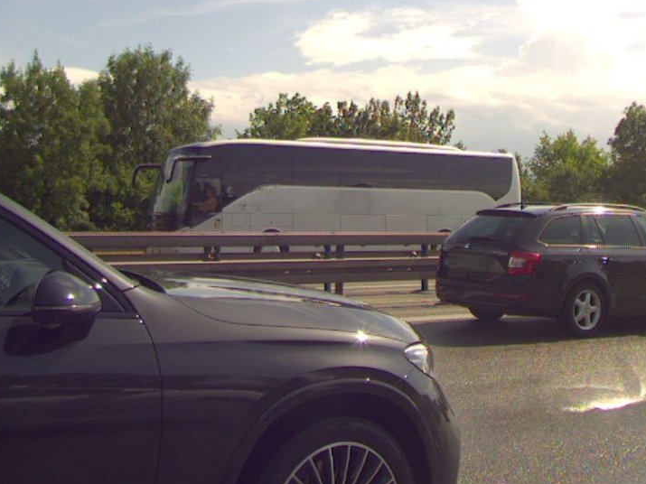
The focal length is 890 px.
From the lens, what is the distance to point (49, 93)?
1350 inches

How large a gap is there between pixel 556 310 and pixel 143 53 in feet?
110

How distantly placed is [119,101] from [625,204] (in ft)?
98.6

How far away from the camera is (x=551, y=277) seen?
9.88 meters

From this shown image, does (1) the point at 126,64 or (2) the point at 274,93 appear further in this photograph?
(2) the point at 274,93

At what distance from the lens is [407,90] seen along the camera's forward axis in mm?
46517

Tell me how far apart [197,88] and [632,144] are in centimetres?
2888

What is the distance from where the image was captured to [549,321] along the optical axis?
32.5ft

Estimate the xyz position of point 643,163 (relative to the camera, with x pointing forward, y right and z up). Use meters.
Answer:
(59.43, 21.24, 5.07)

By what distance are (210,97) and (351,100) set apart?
6969mm

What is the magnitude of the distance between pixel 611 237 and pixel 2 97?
3039cm

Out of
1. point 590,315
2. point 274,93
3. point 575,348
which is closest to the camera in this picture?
point 575,348

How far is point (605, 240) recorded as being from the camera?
413 inches

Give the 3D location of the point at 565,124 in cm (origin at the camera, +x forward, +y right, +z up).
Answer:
(6510, 1762, 835)

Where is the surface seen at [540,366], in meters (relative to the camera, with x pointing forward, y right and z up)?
(8.07, 1.94, -1.06)

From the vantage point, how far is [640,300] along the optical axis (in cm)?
1063

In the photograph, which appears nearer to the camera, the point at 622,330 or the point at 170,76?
the point at 622,330

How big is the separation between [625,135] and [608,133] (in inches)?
73.7

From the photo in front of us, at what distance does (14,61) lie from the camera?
35448mm

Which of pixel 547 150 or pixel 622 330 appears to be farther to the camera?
pixel 547 150

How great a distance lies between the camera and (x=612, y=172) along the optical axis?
5668 centimetres

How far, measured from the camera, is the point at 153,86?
41.0 meters

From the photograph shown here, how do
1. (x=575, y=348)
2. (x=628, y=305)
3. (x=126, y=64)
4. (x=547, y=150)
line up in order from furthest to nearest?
(x=547, y=150), (x=126, y=64), (x=628, y=305), (x=575, y=348)
